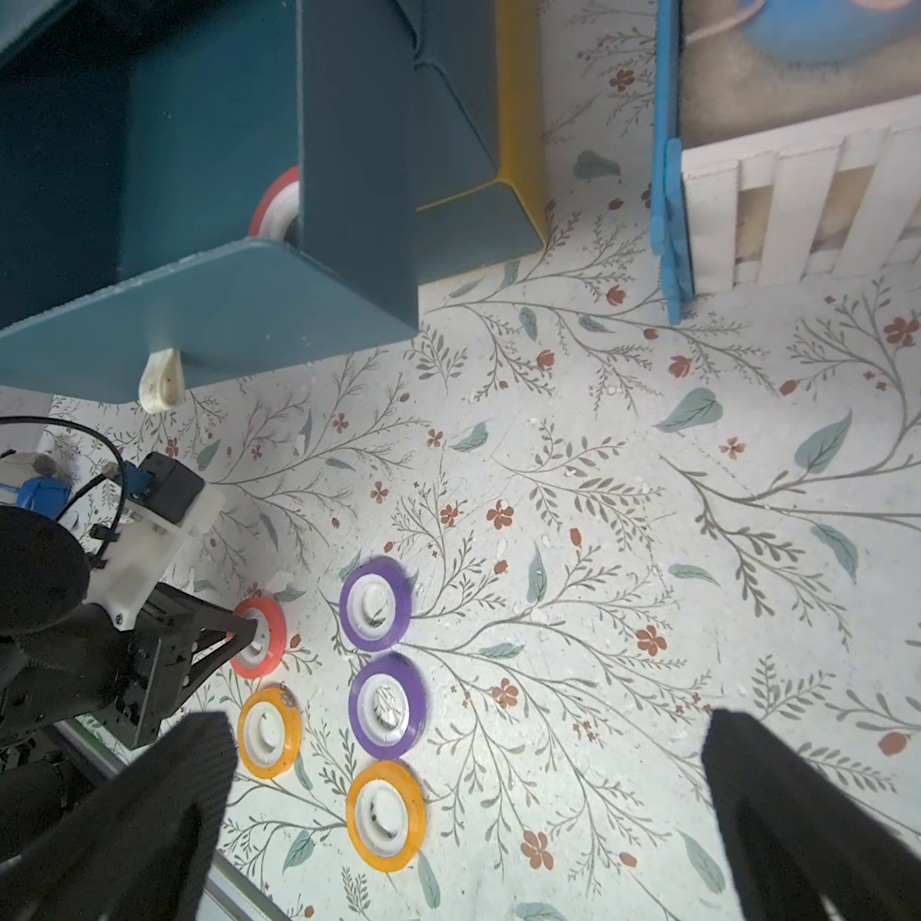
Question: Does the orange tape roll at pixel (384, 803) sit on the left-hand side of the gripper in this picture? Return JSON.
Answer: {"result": true}

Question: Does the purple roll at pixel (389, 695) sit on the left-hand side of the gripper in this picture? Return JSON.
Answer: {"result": true}

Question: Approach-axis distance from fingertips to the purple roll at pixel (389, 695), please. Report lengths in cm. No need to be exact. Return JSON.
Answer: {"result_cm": 17}

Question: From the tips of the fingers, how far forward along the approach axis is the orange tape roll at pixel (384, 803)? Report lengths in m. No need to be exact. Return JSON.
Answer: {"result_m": 0.14}

